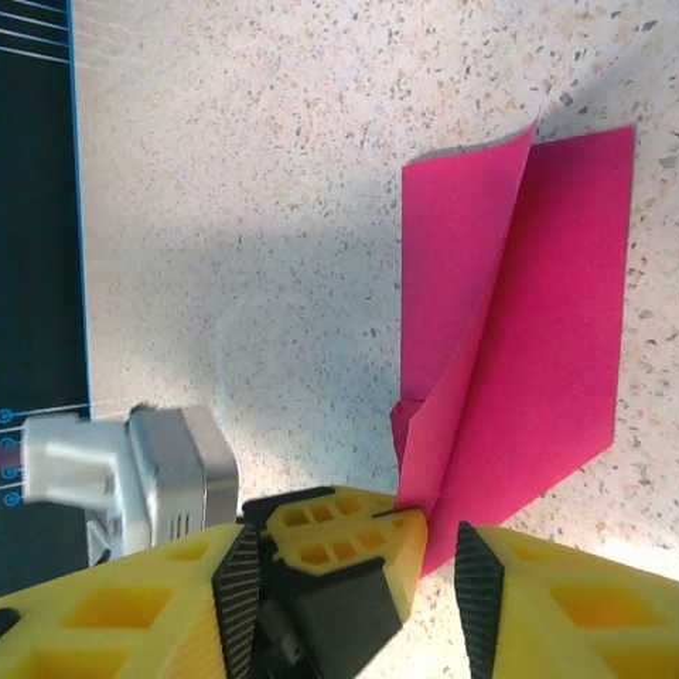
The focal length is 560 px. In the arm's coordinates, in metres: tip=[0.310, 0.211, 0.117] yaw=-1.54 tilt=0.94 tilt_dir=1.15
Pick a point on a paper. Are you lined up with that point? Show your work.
Paper: pixel (514, 227)
Spot straight below the gripper: (651, 434)
Gap right in the image ~ -0.045 m
Gap up in the image ~ 0.064 m
Image right, in the arm's axes = (cos(yaw), sin(yaw)) = (cos(-1.54), sin(-1.54)) = (0.031, -1.000)
Image up, in the arm's axes = (-sin(yaw), cos(yaw)) = (1.000, 0.031)
Move = gap right * image right + gap up * image up = -0.045 * (0.031, -1.000) + 0.064 * (1.000, 0.031) = (0.063, 0.047) m
Goal = tip + move = (0.310, 0.211) + (0.063, 0.047) = (0.373, 0.258) m
Distance to move = sqrt(0.063**2 + 0.047**2) = 0.079 m
Lined up (within 0.02 m)? 0.079 >= 0.02, so no
